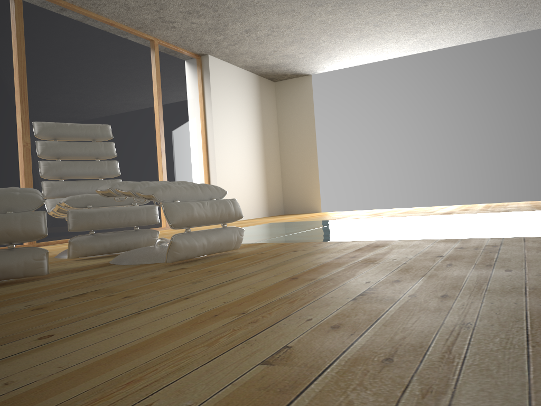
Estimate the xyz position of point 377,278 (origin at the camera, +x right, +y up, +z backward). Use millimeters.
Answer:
(344, -289, -1506)

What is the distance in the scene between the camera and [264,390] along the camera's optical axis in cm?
68

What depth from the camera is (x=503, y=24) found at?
6.38 metres

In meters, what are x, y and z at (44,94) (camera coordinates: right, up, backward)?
(-2.18, 0.91, -4.52)

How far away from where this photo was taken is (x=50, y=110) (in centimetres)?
456

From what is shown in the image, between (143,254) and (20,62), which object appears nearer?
(143,254)

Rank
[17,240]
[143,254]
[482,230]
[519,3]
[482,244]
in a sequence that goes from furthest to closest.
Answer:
[519,3] > [482,230] > [143,254] > [482,244] > [17,240]

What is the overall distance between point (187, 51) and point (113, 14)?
151cm

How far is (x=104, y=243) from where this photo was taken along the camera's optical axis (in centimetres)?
284

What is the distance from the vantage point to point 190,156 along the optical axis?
649cm

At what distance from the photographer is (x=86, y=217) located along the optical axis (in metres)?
2.77

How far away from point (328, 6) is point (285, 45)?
1.34 metres

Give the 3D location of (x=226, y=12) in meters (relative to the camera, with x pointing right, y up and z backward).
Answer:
(-0.50, 2.01, -5.36)

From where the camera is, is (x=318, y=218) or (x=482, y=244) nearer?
(x=482, y=244)

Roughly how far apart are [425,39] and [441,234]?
4.87m

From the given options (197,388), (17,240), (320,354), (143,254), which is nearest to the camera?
(197,388)

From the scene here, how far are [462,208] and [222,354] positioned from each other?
19.4 feet

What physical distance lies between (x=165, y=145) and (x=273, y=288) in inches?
191

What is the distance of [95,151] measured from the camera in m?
3.54

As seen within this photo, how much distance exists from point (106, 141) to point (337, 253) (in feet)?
12.2

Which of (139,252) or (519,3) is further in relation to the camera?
(519,3)

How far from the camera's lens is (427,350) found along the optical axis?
0.80 m

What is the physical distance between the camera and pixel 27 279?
2074 mm
